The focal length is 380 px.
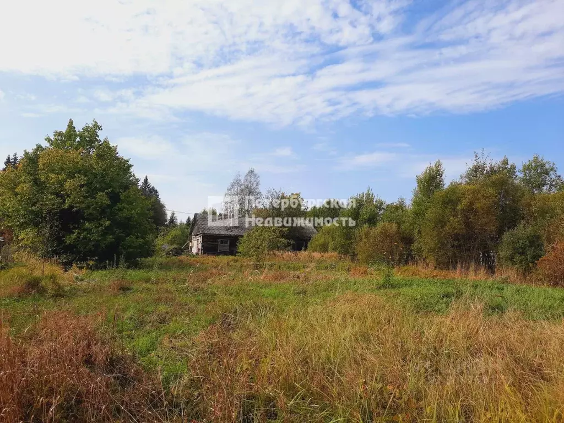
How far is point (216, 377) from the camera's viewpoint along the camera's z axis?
143 inches

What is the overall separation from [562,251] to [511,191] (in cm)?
597

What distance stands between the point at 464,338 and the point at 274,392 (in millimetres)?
2412

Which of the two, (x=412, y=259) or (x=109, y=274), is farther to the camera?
(x=412, y=259)

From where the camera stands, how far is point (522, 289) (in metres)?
9.32

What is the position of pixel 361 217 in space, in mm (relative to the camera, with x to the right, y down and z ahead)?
(4936, 393, 23281)

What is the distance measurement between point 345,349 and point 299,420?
1.19m

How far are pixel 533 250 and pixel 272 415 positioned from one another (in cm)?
1340

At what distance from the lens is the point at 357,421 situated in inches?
125

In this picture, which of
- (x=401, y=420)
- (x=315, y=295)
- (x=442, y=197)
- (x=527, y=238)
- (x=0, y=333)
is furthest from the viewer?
(x=442, y=197)

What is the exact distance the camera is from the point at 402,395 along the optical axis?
3.38 m

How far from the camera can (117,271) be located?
14.2 meters

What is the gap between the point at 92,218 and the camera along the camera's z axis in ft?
59.6

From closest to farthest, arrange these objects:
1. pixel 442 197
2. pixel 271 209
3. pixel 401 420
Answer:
pixel 401 420 → pixel 442 197 → pixel 271 209

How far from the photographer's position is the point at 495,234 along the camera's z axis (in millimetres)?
16203

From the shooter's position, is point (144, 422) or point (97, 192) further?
point (97, 192)

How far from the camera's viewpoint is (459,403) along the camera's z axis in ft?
10.2

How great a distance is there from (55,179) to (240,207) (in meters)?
29.6

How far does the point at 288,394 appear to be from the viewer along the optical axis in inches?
142

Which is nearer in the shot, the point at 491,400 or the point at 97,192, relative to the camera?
the point at 491,400

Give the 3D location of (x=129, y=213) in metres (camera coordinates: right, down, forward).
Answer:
(-7.53, 0.10, 18.56)

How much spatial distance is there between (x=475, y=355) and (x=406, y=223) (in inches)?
643

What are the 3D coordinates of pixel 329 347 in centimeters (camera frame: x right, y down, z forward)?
(56, 159, 440)
